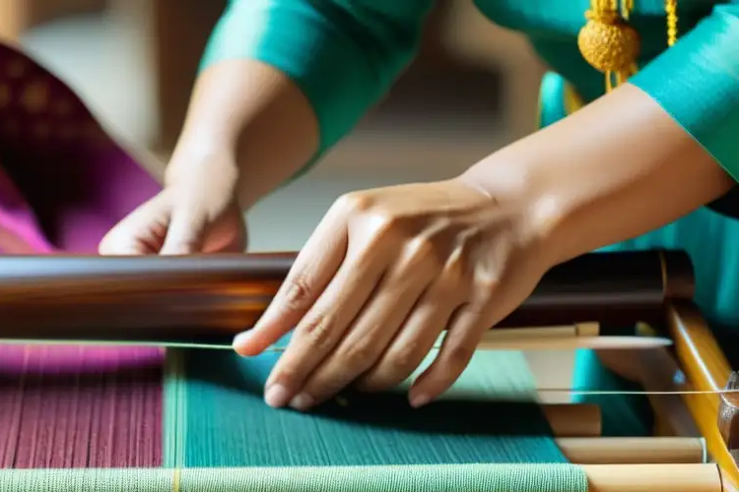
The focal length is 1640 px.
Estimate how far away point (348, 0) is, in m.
1.115
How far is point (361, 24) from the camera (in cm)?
112.8
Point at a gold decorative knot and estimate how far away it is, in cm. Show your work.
Pixel: (609, 43)
Edge pixels: (586, 12), (631, 73)
Size in pixels = sqrt((631 - 586)**2 + (73 - 12)**2) = 76 px
Physical size ~ 4.5 cm
Depth = focal length * physical size / size in pixels = 1640 * 4.5 / 76 = 97.1 cm
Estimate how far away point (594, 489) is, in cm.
82.5
